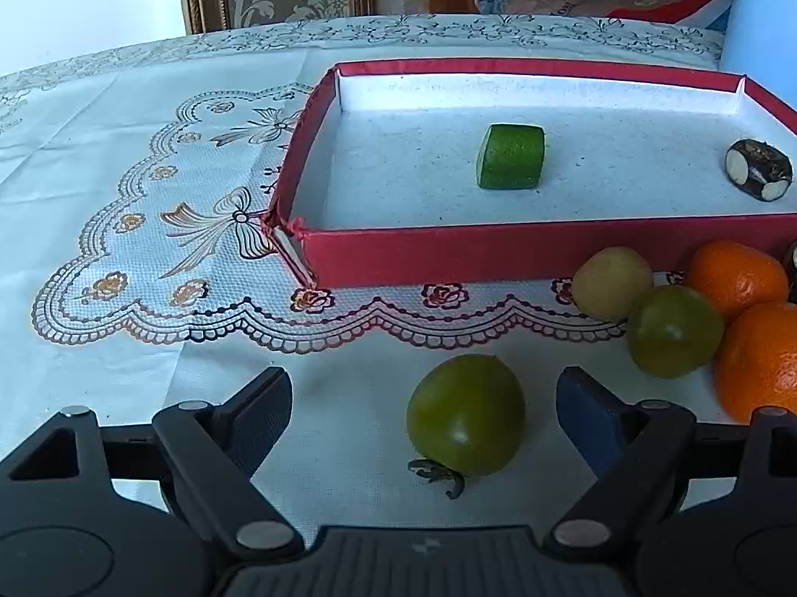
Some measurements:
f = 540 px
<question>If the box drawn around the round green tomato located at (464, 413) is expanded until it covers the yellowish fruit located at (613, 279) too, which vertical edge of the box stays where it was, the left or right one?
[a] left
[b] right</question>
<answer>a</answer>
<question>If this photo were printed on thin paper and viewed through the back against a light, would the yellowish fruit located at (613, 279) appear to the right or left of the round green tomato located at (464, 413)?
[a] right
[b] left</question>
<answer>b</answer>
